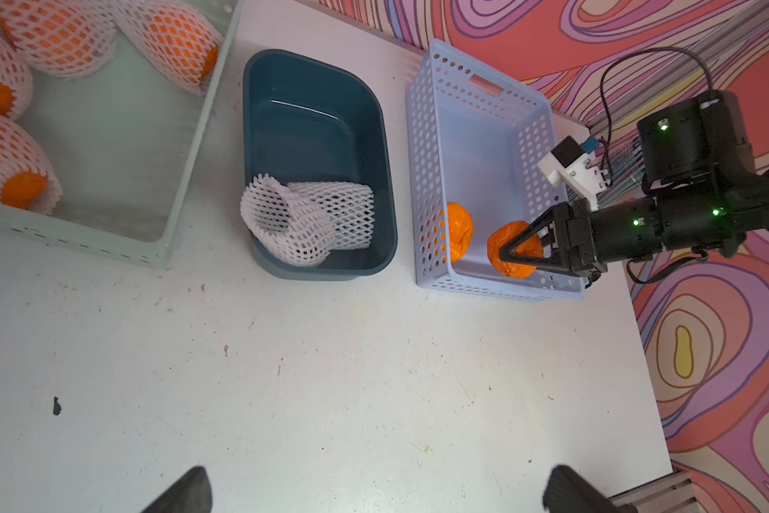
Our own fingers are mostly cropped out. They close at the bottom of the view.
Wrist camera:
Question: As viewed from the wrist camera, by how much is the green basket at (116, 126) above or below the gripper's line?
Options: down: 6.9 cm | up: 6.9 cm
Answer: up: 6.9 cm

Question: How far does the hand need to go straight ahead to be even with the orange at (460, 222)?
Options: 21.8 cm | 12.2 cm | 39.0 cm | 69.6 cm
Answer: 39.0 cm

Question: How far forward of the tool tip is the green basket, along the tool axis?
Options: 31.6 cm | 7.6 cm | 12.2 cm | 19.6 cm
Answer: 31.6 cm

Question: How far sideways must you move the gripper to be aligned with the orange at (460, 222)?
Options: right: 11.1 cm | left: 11.1 cm
Answer: right: 11.1 cm

Question: Left or right of the claw is the green basket?
Options: left | right
Answer: left

